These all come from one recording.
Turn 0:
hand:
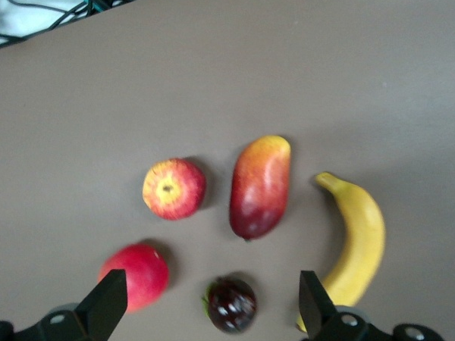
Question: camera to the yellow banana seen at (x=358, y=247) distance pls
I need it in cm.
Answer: ~32.3 centimetres

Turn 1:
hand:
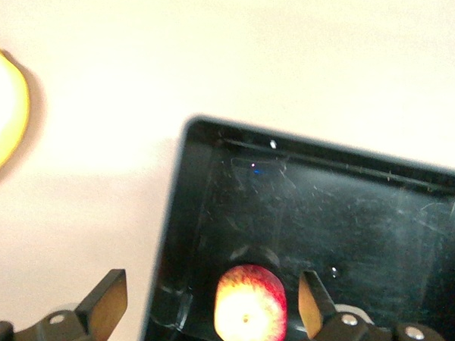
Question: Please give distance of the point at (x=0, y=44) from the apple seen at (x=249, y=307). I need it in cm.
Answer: ~39.5 centimetres

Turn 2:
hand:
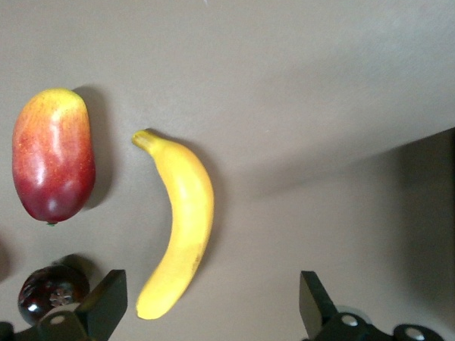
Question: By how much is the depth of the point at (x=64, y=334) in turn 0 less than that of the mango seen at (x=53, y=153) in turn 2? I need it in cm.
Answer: 14.7 centimetres

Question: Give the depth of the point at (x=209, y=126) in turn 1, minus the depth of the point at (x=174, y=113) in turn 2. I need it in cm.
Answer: -3.9 centimetres

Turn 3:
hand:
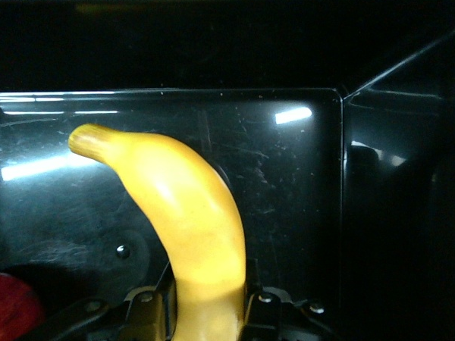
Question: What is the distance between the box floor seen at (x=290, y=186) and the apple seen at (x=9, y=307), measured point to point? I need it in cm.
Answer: ~17.8 centimetres

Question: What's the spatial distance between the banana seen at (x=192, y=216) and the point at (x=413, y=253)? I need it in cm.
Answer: ~10.4 centimetres

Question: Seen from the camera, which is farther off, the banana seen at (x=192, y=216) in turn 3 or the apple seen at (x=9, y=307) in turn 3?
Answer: The apple

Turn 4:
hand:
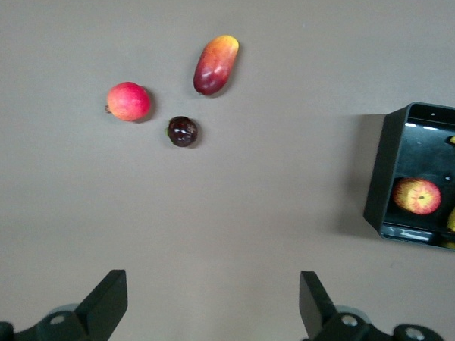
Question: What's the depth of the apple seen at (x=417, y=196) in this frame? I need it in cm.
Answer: ~53.1 centimetres

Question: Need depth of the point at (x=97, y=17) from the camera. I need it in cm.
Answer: ~61.0 centimetres

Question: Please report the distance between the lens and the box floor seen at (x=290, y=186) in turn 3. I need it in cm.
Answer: ~19.5 centimetres

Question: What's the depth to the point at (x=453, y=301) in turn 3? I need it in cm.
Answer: ~11.3 centimetres

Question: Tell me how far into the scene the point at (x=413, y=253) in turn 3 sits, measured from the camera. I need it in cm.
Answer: ~13.4 centimetres

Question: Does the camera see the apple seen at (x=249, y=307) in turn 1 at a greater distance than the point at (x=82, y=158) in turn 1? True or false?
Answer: False

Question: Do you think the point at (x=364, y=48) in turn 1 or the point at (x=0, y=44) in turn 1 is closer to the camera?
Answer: The point at (x=364, y=48) in turn 1

